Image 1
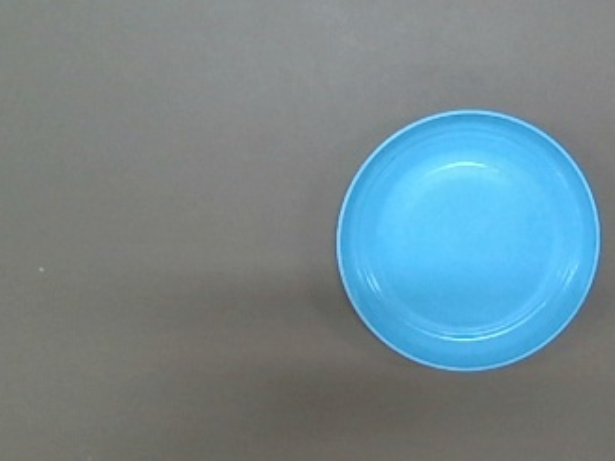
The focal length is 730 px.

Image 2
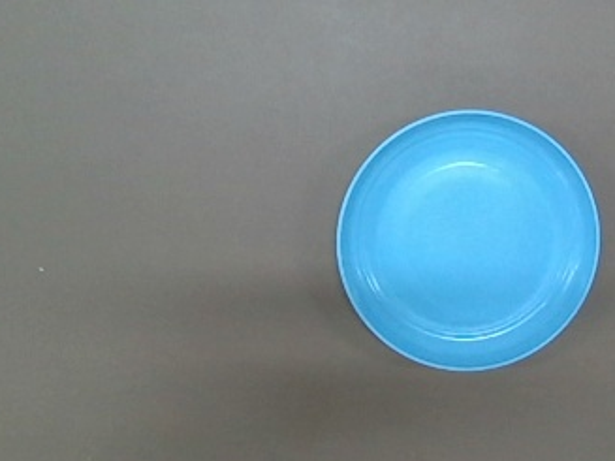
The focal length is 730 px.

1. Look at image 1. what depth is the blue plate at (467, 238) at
0.563 metres
